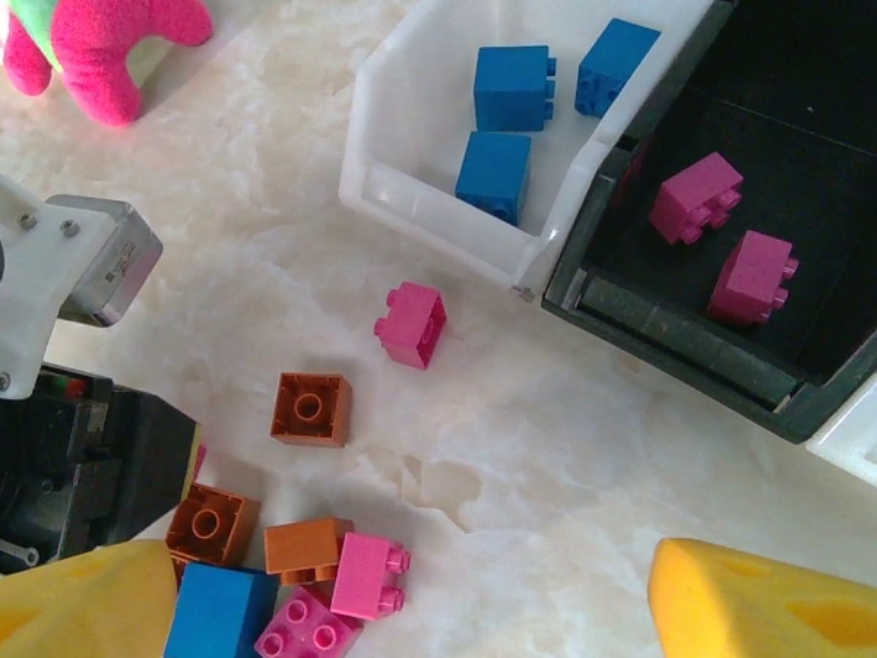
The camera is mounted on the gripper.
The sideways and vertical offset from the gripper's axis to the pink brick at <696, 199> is 5in right and 1in up.
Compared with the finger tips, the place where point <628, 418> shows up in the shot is higher.
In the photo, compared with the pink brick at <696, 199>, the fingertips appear lower.
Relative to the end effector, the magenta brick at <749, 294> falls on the right.
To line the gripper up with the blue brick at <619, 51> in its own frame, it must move 3in up.
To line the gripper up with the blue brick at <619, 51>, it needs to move 4in right.
